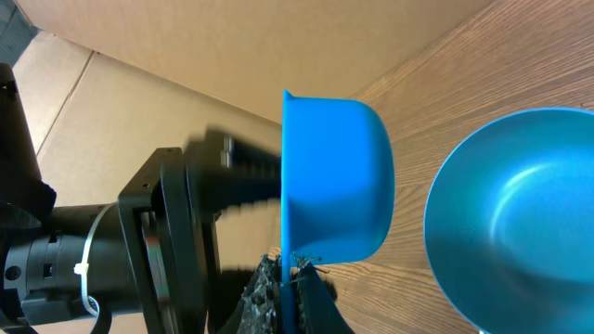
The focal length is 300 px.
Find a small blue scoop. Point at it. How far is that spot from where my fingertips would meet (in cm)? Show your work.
Where the fingertips would meet: at (293, 275), depth ≈ 9.5 cm
Small blue scoop: at (337, 193), depth ≈ 9.6 cm
Forward = object depth - fingertip depth = 9.6 - 9.5 = 0.1 cm
Right of the fingertips ≈ 1.4 cm
Down from the fingertips ≈ -2.6 cm
Distance = √(forward² + right² + down²) = √(0.1² + 1.4² + (-2.6)²) = 3.0 cm
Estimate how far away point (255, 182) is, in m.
0.128
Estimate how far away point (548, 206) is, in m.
0.256
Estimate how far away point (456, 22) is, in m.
0.467
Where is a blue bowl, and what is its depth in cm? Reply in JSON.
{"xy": [510, 207], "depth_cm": 27.9}
